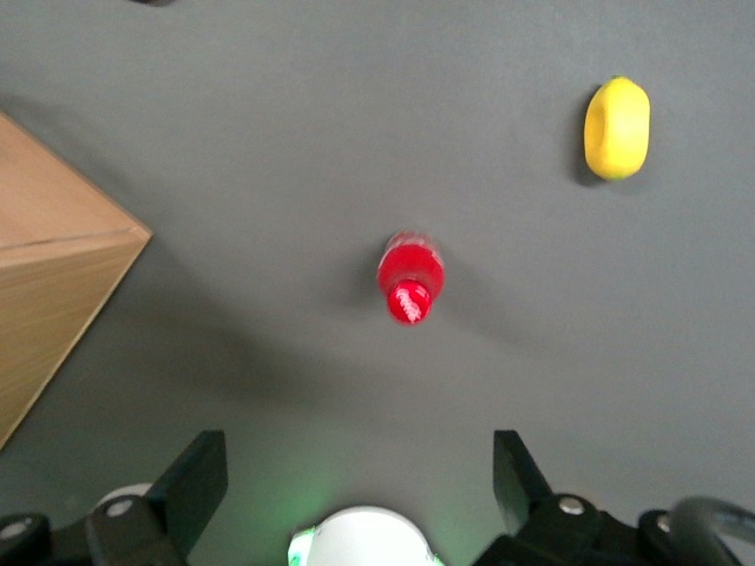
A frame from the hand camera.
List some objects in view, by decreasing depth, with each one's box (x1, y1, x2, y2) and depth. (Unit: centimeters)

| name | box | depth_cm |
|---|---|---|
| yellow soap bar | [584, 77, 650, 180] | 37.1 |
| wooden box | [0, 113, 151, 448] | 35.2 |
| red bottle | [378, 231, 445, 325] | 30.2 |

